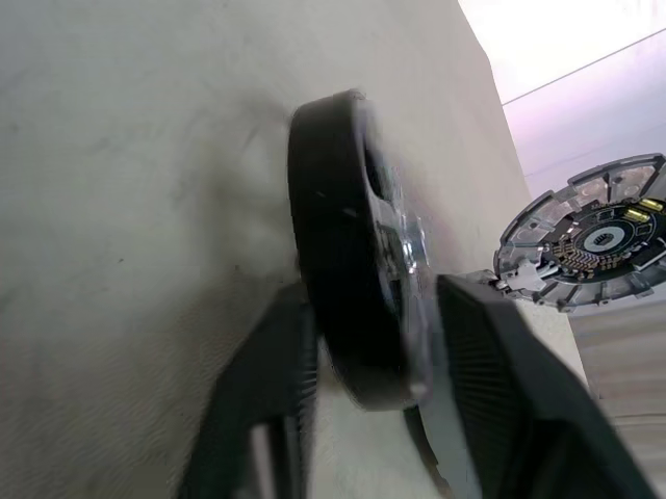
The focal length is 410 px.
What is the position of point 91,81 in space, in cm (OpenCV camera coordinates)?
(-5.1, -3.6, 8.5)

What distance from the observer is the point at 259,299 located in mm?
96

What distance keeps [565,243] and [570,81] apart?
103.0 cm

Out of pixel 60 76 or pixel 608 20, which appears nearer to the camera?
pixel 60 76

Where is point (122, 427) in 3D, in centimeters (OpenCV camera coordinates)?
(-3.7, 3.0, 7.0)

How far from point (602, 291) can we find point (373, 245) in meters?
0.165

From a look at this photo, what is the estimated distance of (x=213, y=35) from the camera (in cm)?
12.4

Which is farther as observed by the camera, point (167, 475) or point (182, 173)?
point (182, 173)

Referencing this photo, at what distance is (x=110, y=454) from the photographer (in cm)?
6.7

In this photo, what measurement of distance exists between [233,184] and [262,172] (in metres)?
0.014

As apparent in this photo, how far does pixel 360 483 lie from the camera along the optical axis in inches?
4.29

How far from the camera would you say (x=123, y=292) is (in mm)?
77

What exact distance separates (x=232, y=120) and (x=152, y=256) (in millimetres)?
52

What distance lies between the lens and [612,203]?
0.154m

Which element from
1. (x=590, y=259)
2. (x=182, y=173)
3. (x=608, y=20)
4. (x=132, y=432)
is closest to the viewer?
(x=132, y=432)

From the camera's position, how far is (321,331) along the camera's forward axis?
86 mm

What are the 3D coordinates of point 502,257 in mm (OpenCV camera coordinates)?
(71, 2, 174)

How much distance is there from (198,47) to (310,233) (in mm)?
71

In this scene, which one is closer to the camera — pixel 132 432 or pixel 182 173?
pixel 132 432

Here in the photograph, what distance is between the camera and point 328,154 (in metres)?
0.087

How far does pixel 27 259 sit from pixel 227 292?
38 mm

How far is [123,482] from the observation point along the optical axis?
0.067 m

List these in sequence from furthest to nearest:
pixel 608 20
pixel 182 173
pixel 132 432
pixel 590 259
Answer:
pixel 608 20 > pixel 590 259 > pixel 182 173 > pixel 132 432
